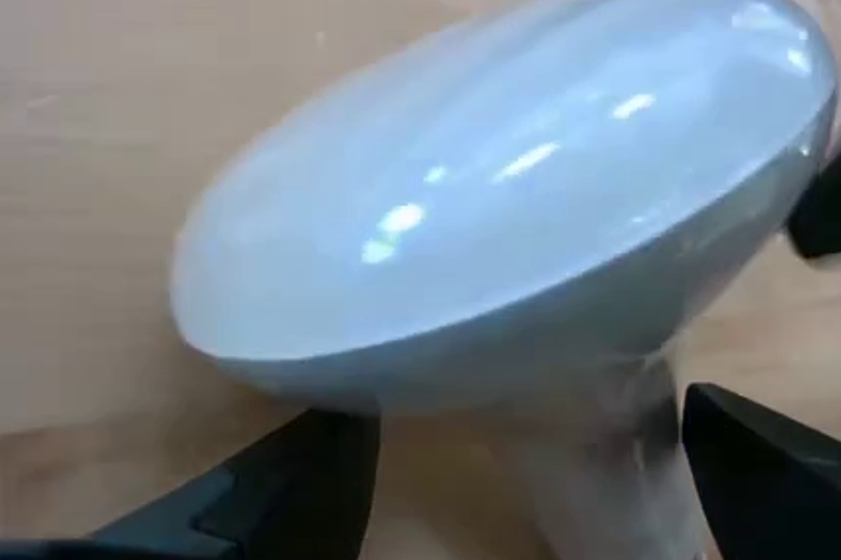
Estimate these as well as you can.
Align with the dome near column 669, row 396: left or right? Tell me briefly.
right
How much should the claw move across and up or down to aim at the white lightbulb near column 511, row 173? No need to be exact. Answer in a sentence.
Move 1 centimetre to the left and 4 centimetres up to align with the white lightbulb near column 511, row 173.
